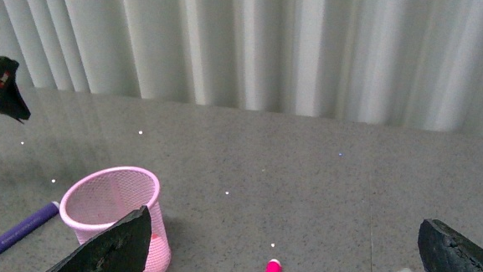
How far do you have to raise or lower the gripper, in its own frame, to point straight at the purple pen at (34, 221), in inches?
Move 8.3in down.

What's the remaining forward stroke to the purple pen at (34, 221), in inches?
That'd be 9.2in.

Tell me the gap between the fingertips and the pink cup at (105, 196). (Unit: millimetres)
300mm.

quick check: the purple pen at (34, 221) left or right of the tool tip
Left, I think.

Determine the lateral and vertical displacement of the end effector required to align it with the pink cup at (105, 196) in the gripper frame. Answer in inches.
Shift 6.7in left and 5.7in down.

